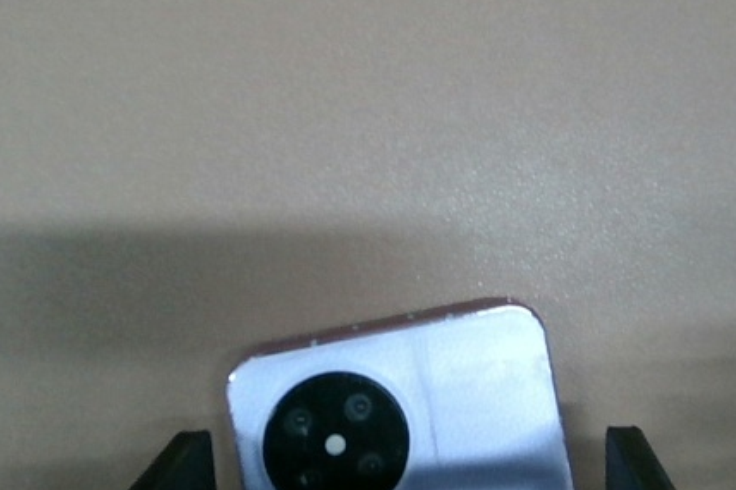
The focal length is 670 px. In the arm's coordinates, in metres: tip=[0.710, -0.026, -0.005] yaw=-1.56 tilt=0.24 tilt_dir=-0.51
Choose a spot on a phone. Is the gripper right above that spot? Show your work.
Phone: at (399, 463)
Where the gripper would land: (410, 440)
Error right in the picture ≈ -0.003 m
Error up in the picture ≈ -0.002 m
Picture right, in the arm's axes = (cos(yaw), sin(yaw)) = (cos(-1.56), sin(-1.56)) = (0.011, -1.000)
Picture up, in the arm's axes = (-sin(yaw), cos(yaw)) = (1.000, 0.011)
Move = error right × picture right + error up × picture up = -0.003 × (0.011, -1.000) + (-0.002) × (1.000, 0.011) = (-0.002, 0.003) m
New position = tip + move = (0.710, -0.026) + (-0.002, 0.003) = (0.708, -0.023) m
Length of the move = √((-0.002)² + 0.003²) = 0.004 m
Lined up (within 0.02 m)? 0.004 < 0.02, so yes
